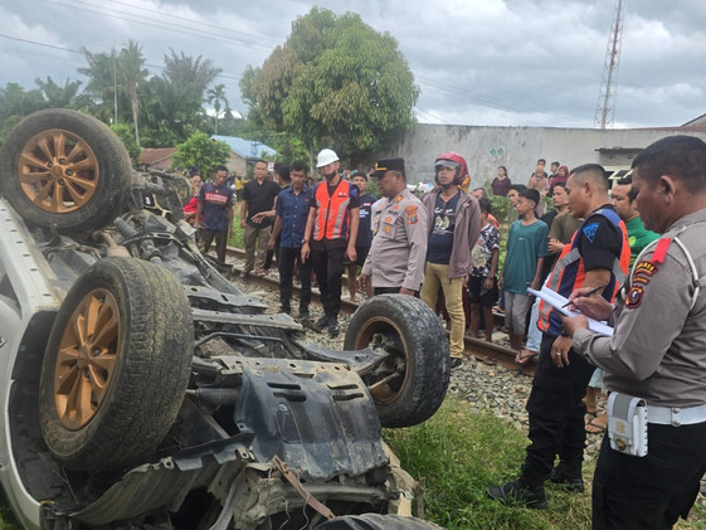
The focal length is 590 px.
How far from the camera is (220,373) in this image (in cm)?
249

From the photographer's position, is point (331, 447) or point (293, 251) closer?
point (331, 447)

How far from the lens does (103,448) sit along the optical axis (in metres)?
2.18

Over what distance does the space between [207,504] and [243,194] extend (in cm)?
789

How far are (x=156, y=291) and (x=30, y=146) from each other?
90.9 inches

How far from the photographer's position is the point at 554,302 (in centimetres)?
255

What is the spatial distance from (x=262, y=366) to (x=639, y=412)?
4.92 ft

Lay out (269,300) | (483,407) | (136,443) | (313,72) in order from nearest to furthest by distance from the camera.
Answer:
1. (136,443)
2. (483,407)
3. (269,300)
4. (313,72)

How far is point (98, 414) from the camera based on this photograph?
217 centimetres

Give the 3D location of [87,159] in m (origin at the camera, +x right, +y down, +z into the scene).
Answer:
(-1.72, -0.68, 3.82)

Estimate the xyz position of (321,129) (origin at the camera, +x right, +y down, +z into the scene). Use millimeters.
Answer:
(-1393, -6005, 26228)

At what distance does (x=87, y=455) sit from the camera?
222 cm

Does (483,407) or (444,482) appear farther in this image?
(483,407)

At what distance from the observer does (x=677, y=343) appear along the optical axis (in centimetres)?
209

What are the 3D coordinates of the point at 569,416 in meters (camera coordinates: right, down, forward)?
(1.29, 0.90, 3.55)

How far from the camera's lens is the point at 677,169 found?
6.89 ft

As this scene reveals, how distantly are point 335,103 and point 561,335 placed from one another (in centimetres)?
2314

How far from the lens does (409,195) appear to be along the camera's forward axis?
17.9 feet

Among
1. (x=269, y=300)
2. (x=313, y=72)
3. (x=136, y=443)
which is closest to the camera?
(x=136, y=443)

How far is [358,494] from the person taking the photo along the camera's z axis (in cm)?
238

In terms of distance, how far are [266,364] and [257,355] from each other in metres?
0.58

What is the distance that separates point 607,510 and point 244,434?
142cm
